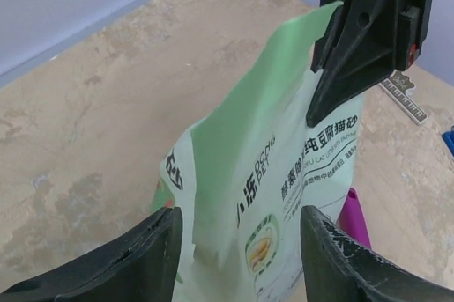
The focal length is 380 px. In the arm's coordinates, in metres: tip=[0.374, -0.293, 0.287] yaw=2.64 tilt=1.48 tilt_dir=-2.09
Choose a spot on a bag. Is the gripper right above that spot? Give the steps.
Bag: pixel (241, 231)
Where the gripper would land: (224, 265)
Offset right in the picture ≈ 0.008 m
Offset up in the picture ≈ 0.016 m
Picture right, in the arm's axes = (cos(yaw), sin(yaw)) = (cos(2.64), sin(2.64)) = (-0.877, 0.481)
Picture up, in the arm's axes = (-sin(yaw), cos(yaw)) = (-0.481, -0.877)
Move = offset right × picture right + offset up × picture up = 0.008 × (-0.877, 0.481) + 0.016 × (-0.481, -0.877) = (-0.015, -0.010) m
Goal = tip + move = (0.374, -0.293) + (-0.015, -0.010) = (0.359, -0.303) m
Distance to move = √((-0.015)² + (-0.010)²) = 0.018 m
Lined up (within 0.02 m)? 0.018 < 0.02, so yes
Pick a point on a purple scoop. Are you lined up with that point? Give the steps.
Purple scoop: pixel (351, 222)
Where the gripper would land: (224, 265)
Offset right in the picture ≈ 0.161 m
Offset up in the picture ≈ 0.129 m
Picture right, in the arm's axes = (cos(yaw), sin(yaw)) = (cos(2.64), sin(2.64)) = (-0.877, 0.481)
Picture up, in the arm's axes = (-sin(yaw), cos(yaw)) = (-0.481, -0.877)
Move = offset right × picture right + offset up × picture up = 0.161 × (-0.877, 0.481) + 0.129 × (-0.481, -0.877) = (-0.203, -0.036) m
Goal = tip + move = (0.374, -0.293) + (-0.203, -0.036) = (0.171, -0.329) m
Distance to move = √((-0.203)² + (-0.036)²) = 0.206 m
Lined up (within 0.02 m)? 0.206 ≥ 0.02, so no
